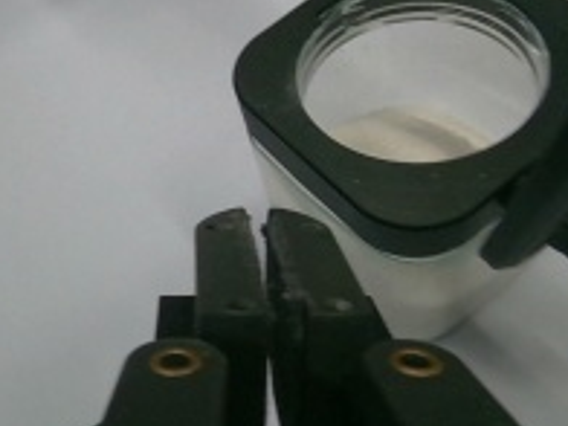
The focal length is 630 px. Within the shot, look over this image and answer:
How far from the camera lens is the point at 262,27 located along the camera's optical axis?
27.9 centimetres

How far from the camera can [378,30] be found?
0.174 metres

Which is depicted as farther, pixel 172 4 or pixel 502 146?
pixel 172 4

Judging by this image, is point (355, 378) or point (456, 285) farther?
point (456, 285)

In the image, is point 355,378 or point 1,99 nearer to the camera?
point 355,378

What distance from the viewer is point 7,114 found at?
0.918ft

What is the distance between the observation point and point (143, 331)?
0.704 ft

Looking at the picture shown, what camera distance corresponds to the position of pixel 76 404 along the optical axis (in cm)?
20.5

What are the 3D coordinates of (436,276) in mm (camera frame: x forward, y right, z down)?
(155, 36, 15)

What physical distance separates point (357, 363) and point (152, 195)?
181 mm

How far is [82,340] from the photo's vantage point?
0.217m

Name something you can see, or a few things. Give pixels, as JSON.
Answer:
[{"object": "jar", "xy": [412, 131]}]

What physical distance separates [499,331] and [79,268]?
14.7cm

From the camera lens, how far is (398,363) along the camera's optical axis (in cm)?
7.4

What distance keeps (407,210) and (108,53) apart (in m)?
0.202

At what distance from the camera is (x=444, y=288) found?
163 mm

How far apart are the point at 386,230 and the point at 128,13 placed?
21.4 centimetres

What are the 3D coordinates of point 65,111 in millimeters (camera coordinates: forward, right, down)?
(275, -99, -46)
